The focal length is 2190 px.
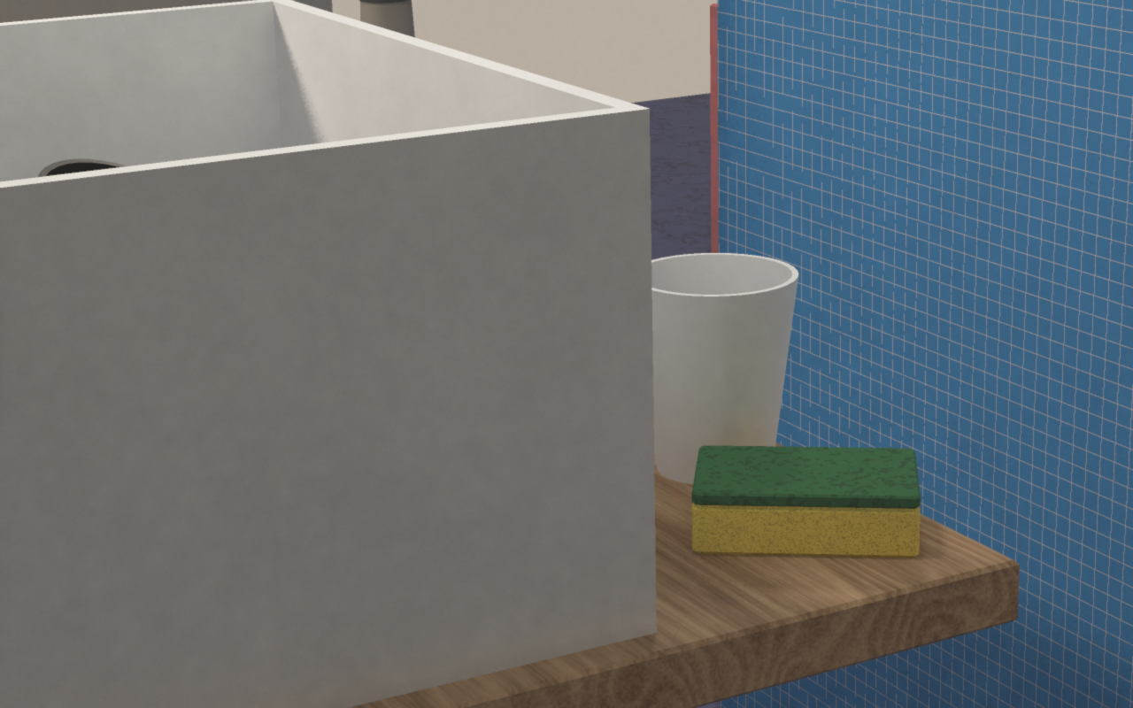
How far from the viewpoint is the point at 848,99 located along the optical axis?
1.642 meters

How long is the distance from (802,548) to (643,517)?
0.390 ft

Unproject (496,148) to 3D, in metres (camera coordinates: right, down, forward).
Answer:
(-0.026, -0.077, 0.819)

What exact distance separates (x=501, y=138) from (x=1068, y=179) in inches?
28.13

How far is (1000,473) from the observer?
155.2 centimetres

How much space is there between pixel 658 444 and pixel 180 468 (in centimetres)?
34.8

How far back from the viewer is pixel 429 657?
2.824 ft

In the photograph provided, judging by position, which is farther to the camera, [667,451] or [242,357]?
[667,451]

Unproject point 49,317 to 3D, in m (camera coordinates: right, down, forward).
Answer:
(-0.178, -0.013, 0.755)

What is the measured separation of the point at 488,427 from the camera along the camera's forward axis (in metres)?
0.847

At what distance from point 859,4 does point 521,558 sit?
0.848 m

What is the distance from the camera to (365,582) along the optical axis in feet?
2.752

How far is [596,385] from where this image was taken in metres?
0.866

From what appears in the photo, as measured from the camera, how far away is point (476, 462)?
33.41 inches

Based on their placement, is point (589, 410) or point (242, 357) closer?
point (242, 357)

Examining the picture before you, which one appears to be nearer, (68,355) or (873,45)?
(68,355)

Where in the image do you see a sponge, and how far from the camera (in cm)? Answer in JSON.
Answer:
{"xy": [806, 502], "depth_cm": 97.6}

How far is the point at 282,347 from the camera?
79.9 cm
